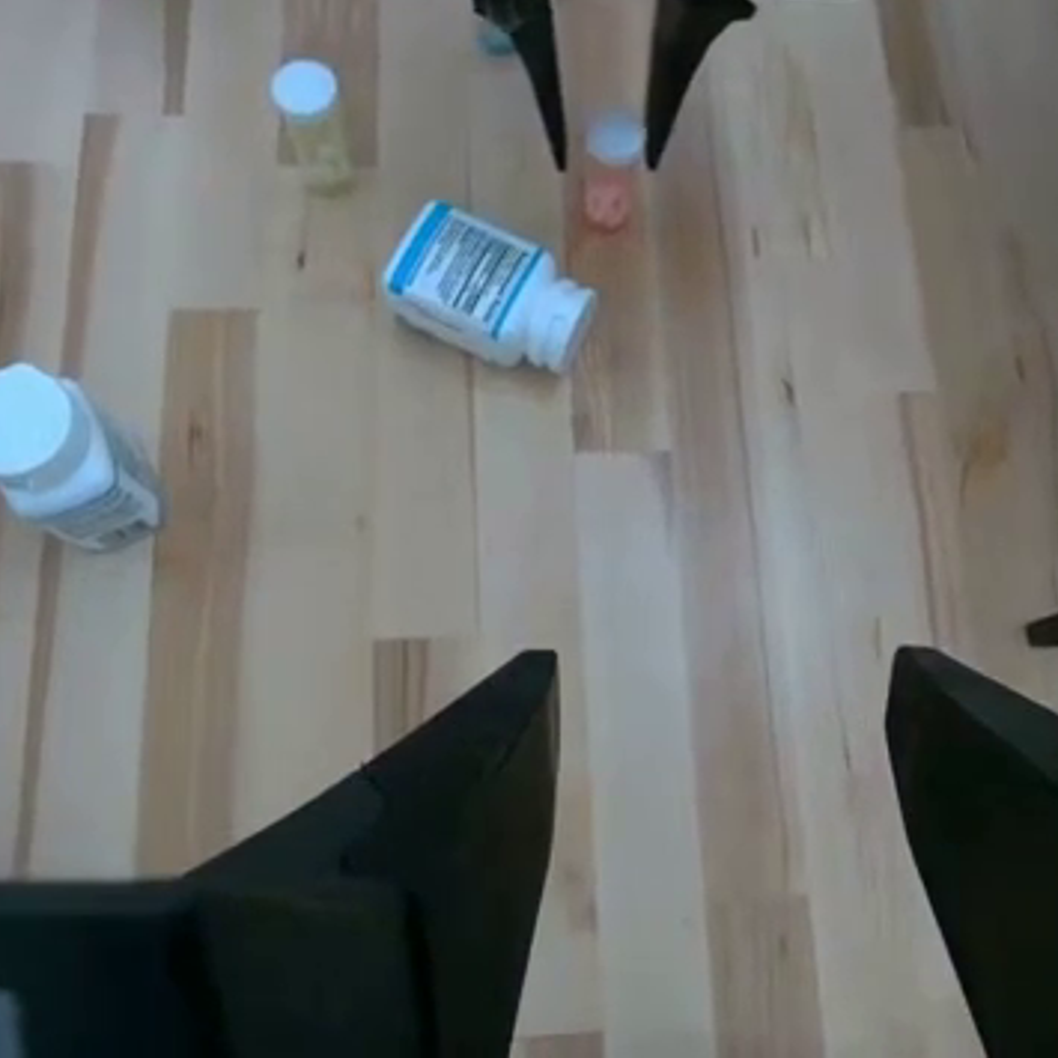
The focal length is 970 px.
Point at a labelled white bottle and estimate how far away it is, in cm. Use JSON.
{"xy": [67, 466], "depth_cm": 33.5}
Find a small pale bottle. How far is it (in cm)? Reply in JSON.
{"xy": [305, 87], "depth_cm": 39.8}
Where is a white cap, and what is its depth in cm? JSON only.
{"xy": [19, 427], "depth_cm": 32.5}
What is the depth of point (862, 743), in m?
0.413
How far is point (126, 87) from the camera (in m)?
0.456
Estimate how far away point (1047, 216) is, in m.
0.499
